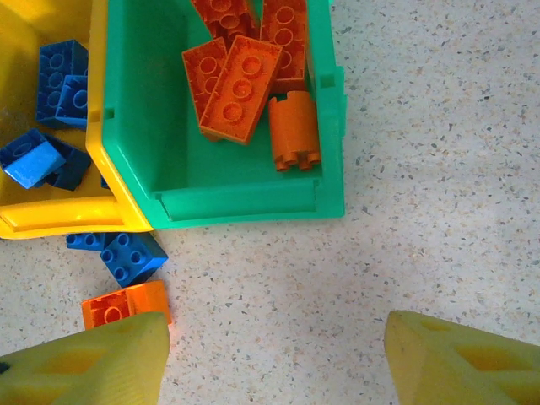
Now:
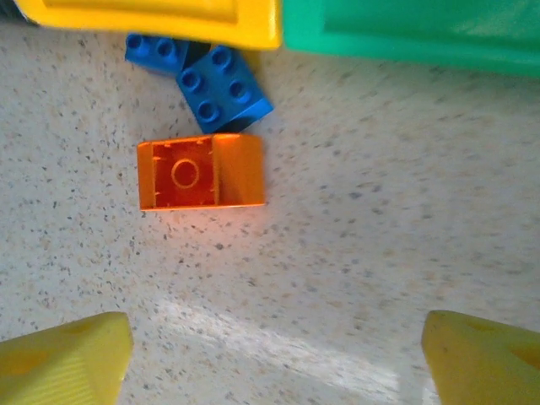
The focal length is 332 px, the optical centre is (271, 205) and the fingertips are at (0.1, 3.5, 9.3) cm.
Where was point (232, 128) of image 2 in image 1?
[139, 280]
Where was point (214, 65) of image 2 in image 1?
[120, 244]
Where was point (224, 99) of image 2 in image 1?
[130, 264]
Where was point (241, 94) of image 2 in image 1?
[139, 259]
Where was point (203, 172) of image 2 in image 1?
[123, 313]
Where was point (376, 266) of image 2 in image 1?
[252, 350]
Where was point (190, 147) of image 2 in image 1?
[113, 298]
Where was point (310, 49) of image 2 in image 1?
[171, 227]
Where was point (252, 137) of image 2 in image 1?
[153, 282]
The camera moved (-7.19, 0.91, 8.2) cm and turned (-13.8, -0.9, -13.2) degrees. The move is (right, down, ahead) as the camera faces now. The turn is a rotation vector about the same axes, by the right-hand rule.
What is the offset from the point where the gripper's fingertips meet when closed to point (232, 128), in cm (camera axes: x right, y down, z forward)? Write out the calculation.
Same point in image 1: (139, 280)
Lens distortion: small
Without the rotation = (139, 280) rotated by (13.8, 0.9, 13.2) degrees = (143, 169)
Parallax in x = 143 - 232 = -89 px
Pixels from centre = 143 - 271 = -128 px
Depth = (focal length * move right - pixels from centre * move ahead) / parallax = (332 * (-7.19) - (-128) * 8.2) / (-89) = (-2387.08 - (-1049.6)) / (-89) = -1337.48 / (-89) = 15.0 cm
Right of the camera = (x - centre x) * depth / focal length = (232 - 271) * 15.0 / 332 = -1.8 cm
Down from the camera = (y - centre y) * depth / focal length = (128 - 205) * 15.0 / 332 = -3.5 cm
From the fingertips = (right, down, depth) - fingertips = (-1.8, -3.5, 15.0) - (0.1, 3.5, 9.3) = (-1.9, -7.0, 5.7) cm
Would the fingertips close on that exact spot? no
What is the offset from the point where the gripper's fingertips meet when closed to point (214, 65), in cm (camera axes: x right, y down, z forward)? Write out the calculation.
Same point in image 1: (120, 244)
Lens distortion: small
Without the rotation = (120, 244) rotated by (13.8, 0.9, 13.2) degrees = (129, 129)
Parallax in x = 129 - 214 = -85 px
Pixels from centre = 129 - 271 = -142 px
Depth = (focal length * move right - pixels from centre * move ahead) / parallax = (332 * (-7.19) - (-142) * 8.2) / (-85) = (-2387.08 - (-1164.4)) / (-85) = -1222.68 / (-85) = 14.4 cm
Right of the camera = (x - centre x) * depth / focal length = (214 - 271) * 14.4 / 332 = -2.5 cm
Down from the camera = (y - centre y) * depth / focal length = (65 - 205) * 14.4 / 332 = -6.1 cm
From the fingertips = (right, down, depth) - fingertips = (-2.5, -6.1, 14.4) - (0.1, 3.5, 9.3) = (-2.6, -9.6, 5.1) cm
Would the fingertips close on that exact spot? no
